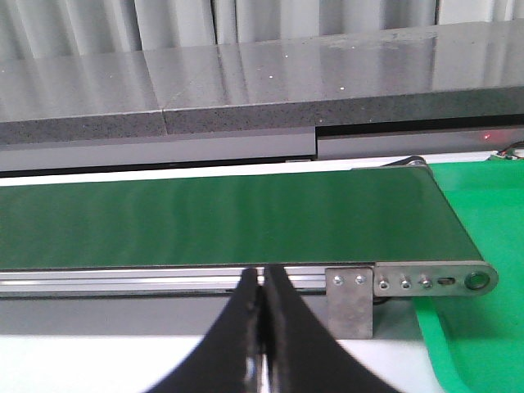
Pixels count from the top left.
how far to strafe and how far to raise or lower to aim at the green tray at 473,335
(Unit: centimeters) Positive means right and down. (+15.8, +13.9)
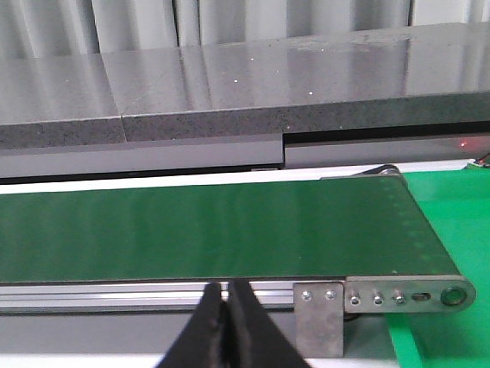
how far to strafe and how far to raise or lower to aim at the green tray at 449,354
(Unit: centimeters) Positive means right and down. (+15.7, +13.9)
